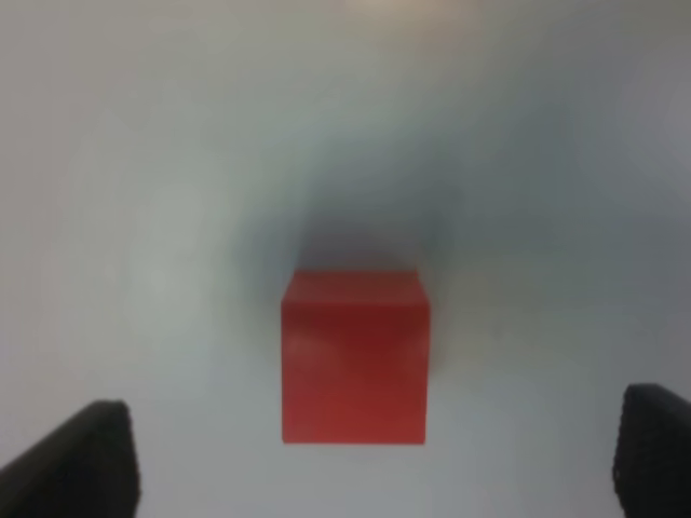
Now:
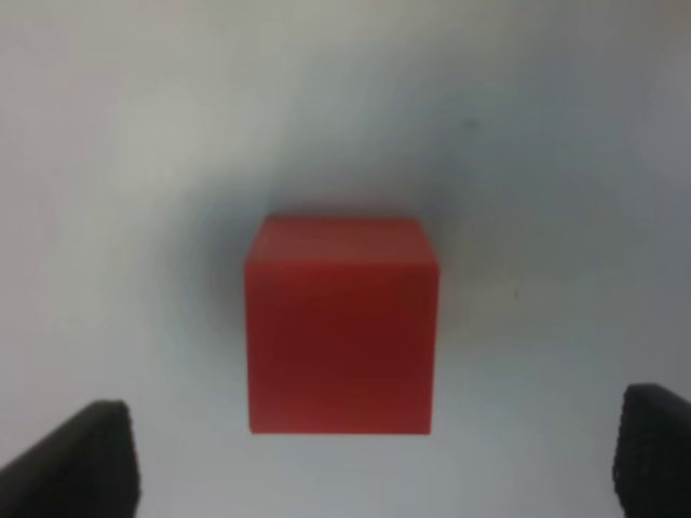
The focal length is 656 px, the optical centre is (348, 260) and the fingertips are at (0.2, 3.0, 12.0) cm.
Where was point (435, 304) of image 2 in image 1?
[428, 334]
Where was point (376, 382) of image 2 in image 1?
[380, 398]
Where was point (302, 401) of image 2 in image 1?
[324, 416]
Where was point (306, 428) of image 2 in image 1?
[326, 438]
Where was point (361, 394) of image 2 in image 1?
[368, 409]
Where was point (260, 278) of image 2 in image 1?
[293, 316]
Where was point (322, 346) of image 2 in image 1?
[339, 370]
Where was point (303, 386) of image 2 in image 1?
[325, 403]
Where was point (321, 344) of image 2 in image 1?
[339, 369]
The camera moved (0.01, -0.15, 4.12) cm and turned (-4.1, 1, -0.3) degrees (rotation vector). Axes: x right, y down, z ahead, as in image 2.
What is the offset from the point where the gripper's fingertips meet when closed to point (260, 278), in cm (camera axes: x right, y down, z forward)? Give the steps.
In image 1: (293, 316)
Lens distortion: small
Without the rotation = (293, 316) rotated by (4.1, -1, 0.3) degrees = (281, 269)
Disparity in x = 281 - 260 = 21 px
Pixels from centre = 281 - 348 = -67 px
Depth = (focal length * move right - pixels from centre * move ahead) / disparity = (656 * 0.01 - (-67) * 4.12) / 21 = (6.56 - (-276.04)) / 21 = 282.6 / 21 = 13.5 cm
Right of the camera = (x - centre x) * depth / focal length = (260 - 348) * 13.5 / 656 = -1.8 cm
Down from the camera = (y - centre y) * depth / focal length = (278 - 260) * 13.5 / 656 = 0.4 cm
From the fingertips = (right, down, depth) - fingertips = (-1.8, 0.4, 13.5) - (0.2, 3.0, 12.0) = (-2.0, -2.6, 1.5) cm
Between the fingers? no
